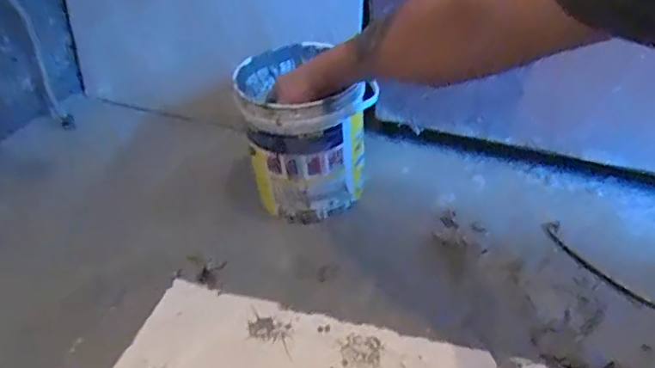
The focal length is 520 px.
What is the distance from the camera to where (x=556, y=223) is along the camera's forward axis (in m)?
0.701

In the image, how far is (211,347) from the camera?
1.889 feet

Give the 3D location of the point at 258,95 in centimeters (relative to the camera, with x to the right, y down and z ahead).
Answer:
(-10.1, -13.0, 75.9)

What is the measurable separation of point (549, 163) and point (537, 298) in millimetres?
262

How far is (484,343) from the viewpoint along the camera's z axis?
0.554 metres

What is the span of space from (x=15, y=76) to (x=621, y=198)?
99.3cm

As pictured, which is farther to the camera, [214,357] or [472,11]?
[214,357]

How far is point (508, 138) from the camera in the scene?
0.776 metres

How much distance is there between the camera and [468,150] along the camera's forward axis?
0.818 metres

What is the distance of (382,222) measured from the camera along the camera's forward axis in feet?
2.420

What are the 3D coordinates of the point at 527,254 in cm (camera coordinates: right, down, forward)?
(24.8, 8.8, 64.7)

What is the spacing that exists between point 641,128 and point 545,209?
15.7 cm

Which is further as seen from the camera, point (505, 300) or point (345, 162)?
point (345, 162)

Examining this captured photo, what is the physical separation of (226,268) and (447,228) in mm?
301

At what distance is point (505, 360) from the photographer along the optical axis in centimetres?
53.2

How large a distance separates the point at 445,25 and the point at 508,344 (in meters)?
0.343

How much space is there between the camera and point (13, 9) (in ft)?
2.644

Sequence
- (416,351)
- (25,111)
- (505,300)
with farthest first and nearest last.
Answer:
(25,111) → (505,300) → (416,351)

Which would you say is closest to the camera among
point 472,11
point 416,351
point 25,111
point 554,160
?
point 472,11

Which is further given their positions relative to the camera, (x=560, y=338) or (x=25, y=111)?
(x=25, y=111)

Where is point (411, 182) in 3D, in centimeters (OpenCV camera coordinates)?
(12.6, -0.2, 78.1)

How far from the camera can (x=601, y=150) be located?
73.1cm

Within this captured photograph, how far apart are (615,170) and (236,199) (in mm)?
637
